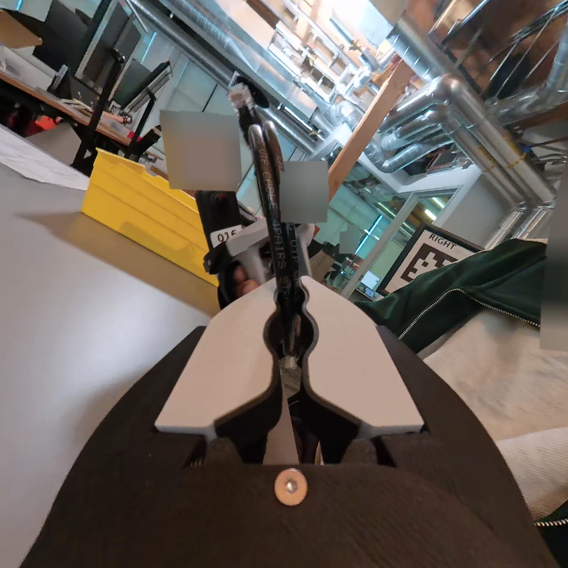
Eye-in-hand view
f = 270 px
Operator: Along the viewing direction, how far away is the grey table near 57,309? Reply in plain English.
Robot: Close to 23.4 centimetres.
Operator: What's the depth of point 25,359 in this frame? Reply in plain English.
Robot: Looks like 17.8 centimetres.
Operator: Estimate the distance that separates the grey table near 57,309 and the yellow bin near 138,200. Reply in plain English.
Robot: My estimate is 27.9 centimetres.
